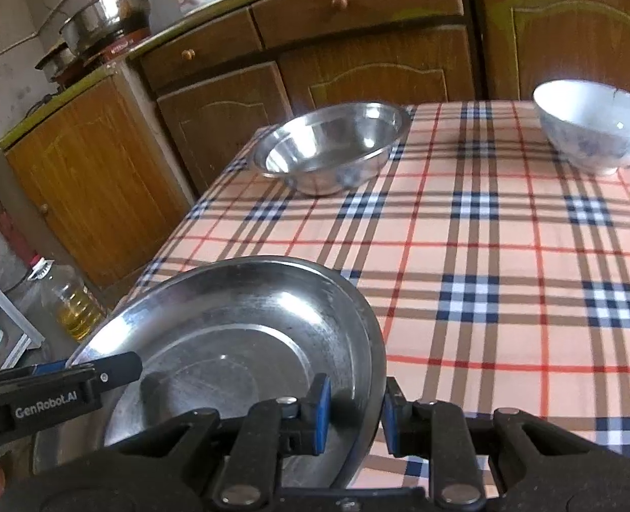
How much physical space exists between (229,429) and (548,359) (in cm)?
18.5

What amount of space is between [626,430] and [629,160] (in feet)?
0.776

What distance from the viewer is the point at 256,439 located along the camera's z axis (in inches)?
2.95

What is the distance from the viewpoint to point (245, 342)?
0.200m

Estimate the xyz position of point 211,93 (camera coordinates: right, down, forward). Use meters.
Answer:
(-0.243, -0.377, 0.791)

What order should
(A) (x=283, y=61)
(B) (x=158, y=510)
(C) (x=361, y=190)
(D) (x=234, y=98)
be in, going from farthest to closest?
(D) (x=234, y=98), (A) (x=283, y=61), (C) (x=361, y=190), (B) (x=158, y=510)

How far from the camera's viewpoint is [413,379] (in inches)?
8.13

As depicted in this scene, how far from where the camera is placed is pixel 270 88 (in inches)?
28.80

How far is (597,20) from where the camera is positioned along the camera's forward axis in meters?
0.388

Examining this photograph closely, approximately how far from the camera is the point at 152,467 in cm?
6.1

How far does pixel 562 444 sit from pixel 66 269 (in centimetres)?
121.9

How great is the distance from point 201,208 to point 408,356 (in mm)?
308

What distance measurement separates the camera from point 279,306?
204 millimetres

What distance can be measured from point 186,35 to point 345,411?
839 millimetres

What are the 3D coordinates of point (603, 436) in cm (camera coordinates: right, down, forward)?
(14.9, 9.1, 13.6)

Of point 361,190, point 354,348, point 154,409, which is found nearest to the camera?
point 354,348

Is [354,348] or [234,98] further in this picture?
[234,98]

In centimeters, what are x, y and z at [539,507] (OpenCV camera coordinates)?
(3.6, 4.1, 4.3)

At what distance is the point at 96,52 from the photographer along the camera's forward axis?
86.3cm

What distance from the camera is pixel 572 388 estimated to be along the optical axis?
0.536 ft

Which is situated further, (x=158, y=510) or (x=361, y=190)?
(x=361, y=190)

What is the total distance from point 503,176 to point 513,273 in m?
0.126

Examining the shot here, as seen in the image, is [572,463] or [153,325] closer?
[572,463]
